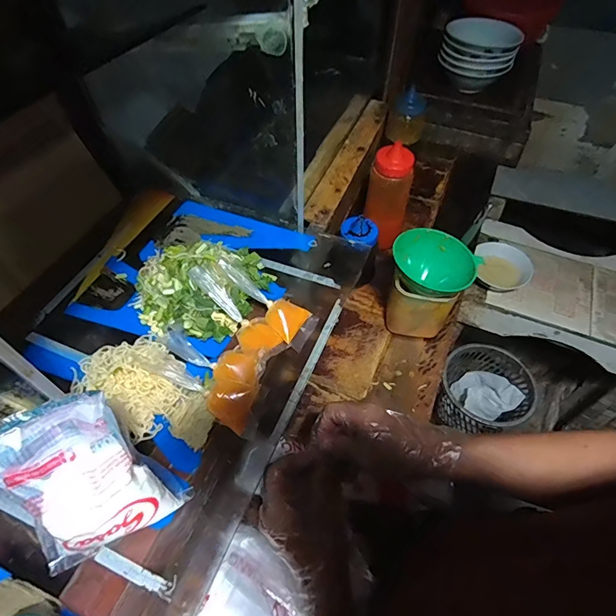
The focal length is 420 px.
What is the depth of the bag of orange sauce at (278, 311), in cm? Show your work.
Endpoints: (219, 262), (311, 318)
True size ≈ 13.0 cm
Size in pixels = √((311 - 219)² + (318 - 262)²) = 108 px
Depth = focal length · true size / size in pixels = 420 · 13.0 / 108 = 50.6 cm
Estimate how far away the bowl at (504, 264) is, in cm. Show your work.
Endpoints: (478, 268), (534, 268)
True size ≈ 14.5 cm
Size in pixels = 534 - 478 = 56 px
Depth = focal length · true size / size in pixels = 420 · 14.5 / 56 = 108.8 cm
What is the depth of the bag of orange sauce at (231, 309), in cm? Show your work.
Endpoints: (212, 271), (287, 342)
True size ≈ 11.9 cm
Size in pixels = √((287 - 212)² + (342 - 271)²) = 103 px
Depth = focal length · true size / size in pixels = 420 · 11.9 / 103 = 48.5 cm
